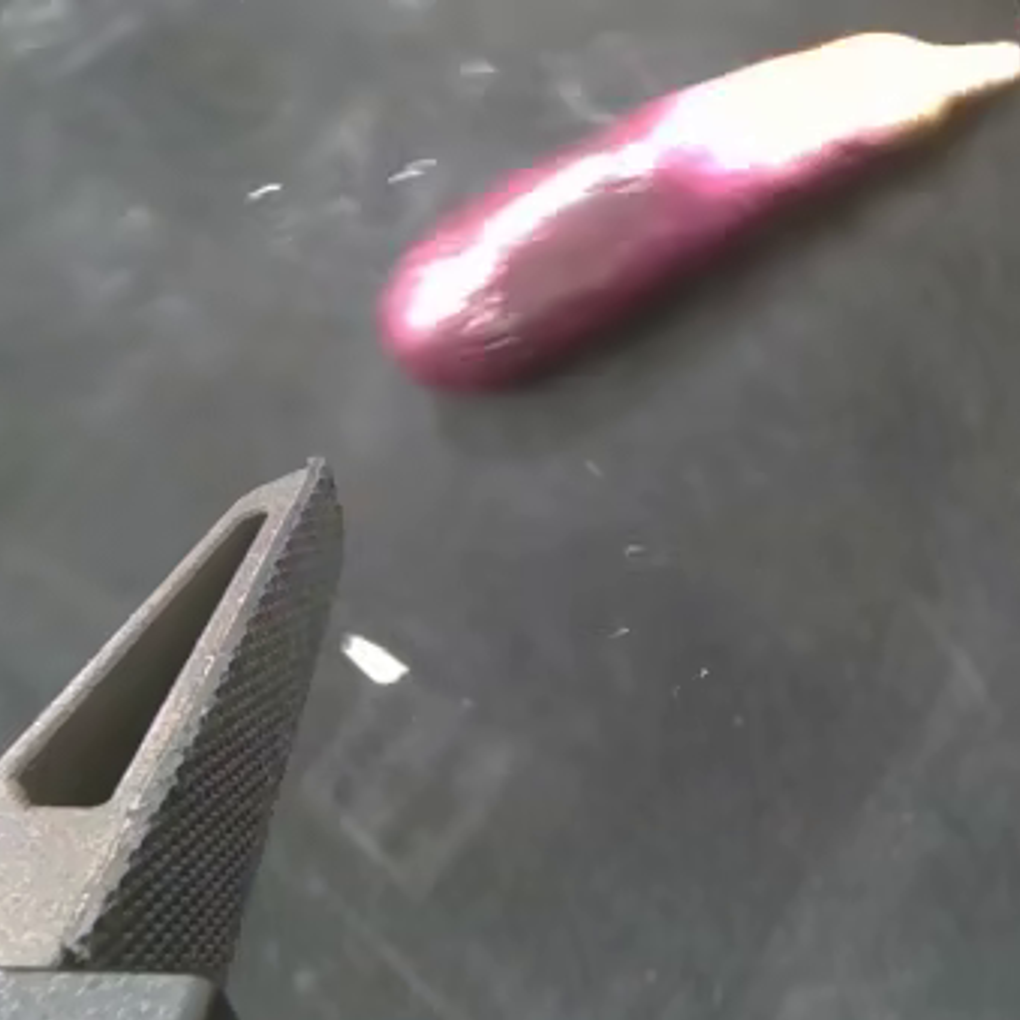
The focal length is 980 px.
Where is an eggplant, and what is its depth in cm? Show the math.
Position in the image: (606, 221)
Endpoints: (647, 106), (728, 237)
Span in pixels = √((728 − 647)² + (237 − 106)²) = 154 px
Real span ≈ 3.9 cm
Distance from the camera = focal length × real span / span in pixels = 980 × 3.9 / 154 = 24.8 cm
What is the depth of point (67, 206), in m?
0.344
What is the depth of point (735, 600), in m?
0.251
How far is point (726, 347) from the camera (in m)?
0.261
